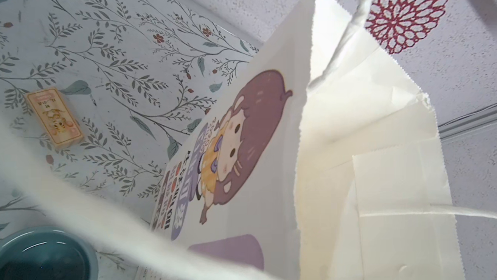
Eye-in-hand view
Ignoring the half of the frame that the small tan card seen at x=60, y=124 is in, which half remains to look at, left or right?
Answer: Right
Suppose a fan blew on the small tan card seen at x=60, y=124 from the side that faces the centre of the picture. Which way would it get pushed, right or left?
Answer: Left
